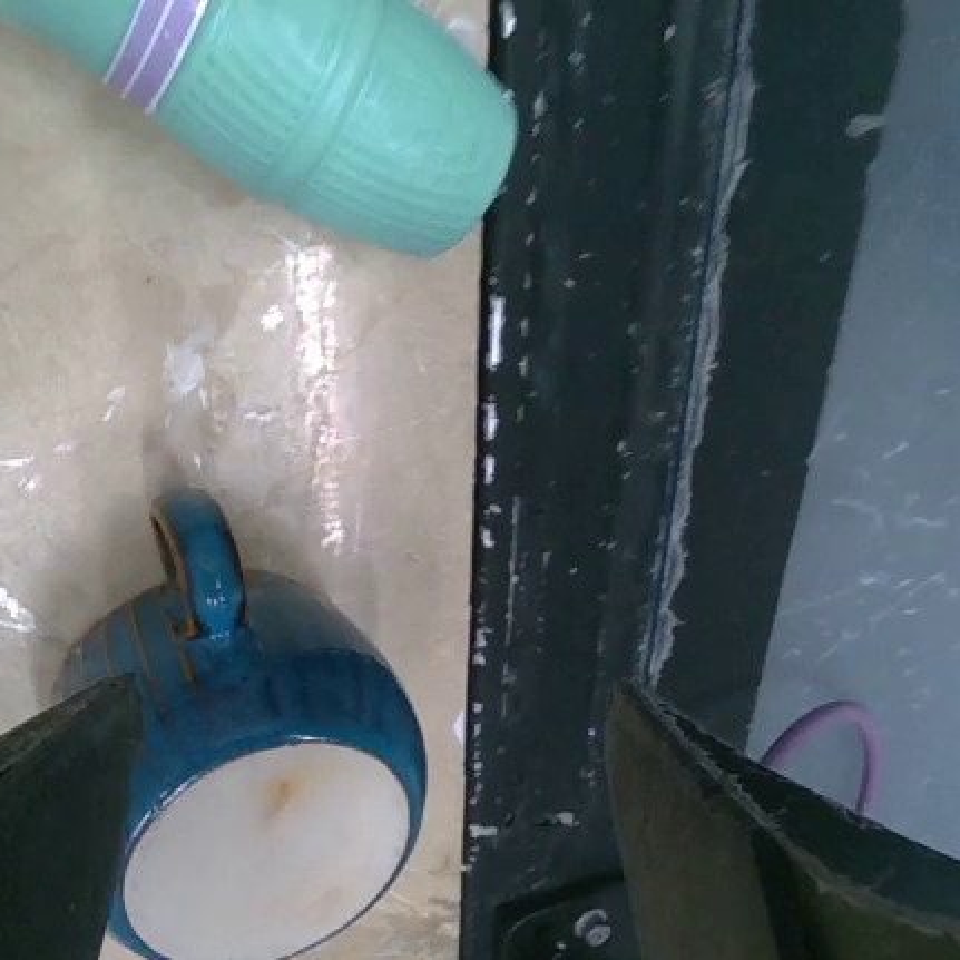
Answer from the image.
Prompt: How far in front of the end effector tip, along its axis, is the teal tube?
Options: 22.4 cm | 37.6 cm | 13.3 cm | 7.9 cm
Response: 7.9 cm

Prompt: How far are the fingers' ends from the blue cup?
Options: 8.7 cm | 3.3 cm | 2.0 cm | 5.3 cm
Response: 5.3 cm

